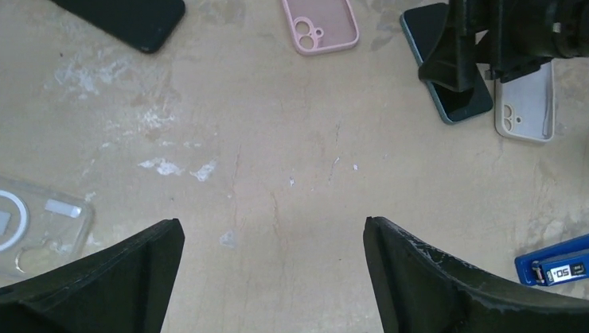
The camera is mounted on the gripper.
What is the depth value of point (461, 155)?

0.394 metres

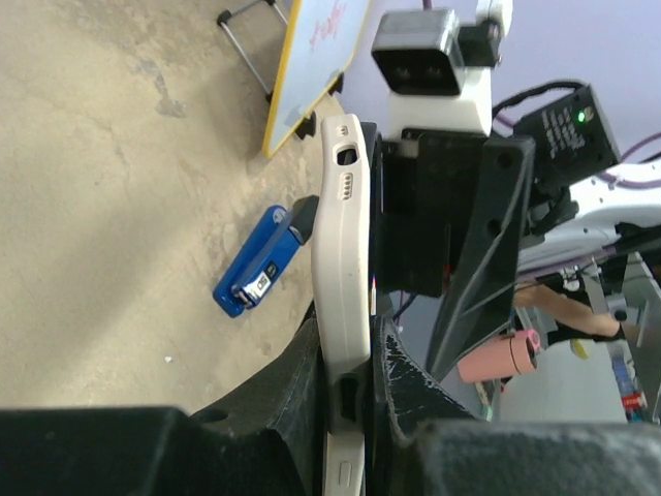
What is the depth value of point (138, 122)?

0.389 metres

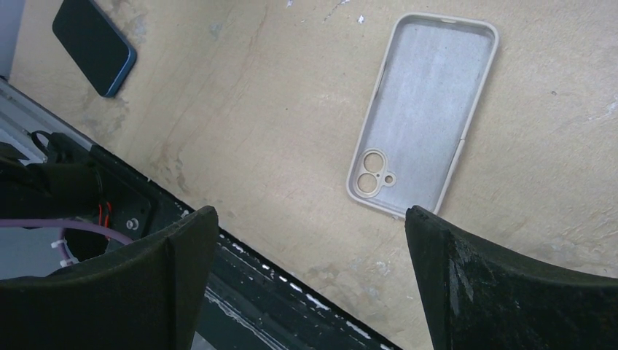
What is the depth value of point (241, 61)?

0.308 metres

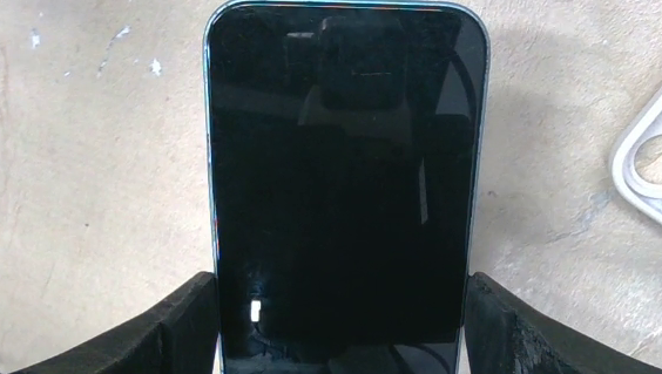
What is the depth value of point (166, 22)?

0.223 metres

